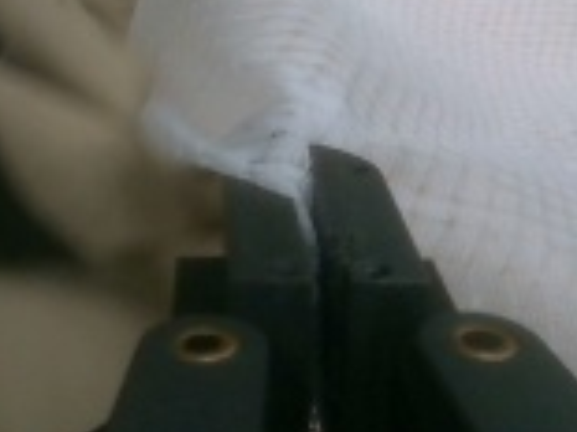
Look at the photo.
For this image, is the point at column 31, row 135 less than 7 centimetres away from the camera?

No

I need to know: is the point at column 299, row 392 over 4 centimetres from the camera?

Yes

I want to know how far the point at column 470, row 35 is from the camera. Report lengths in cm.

30

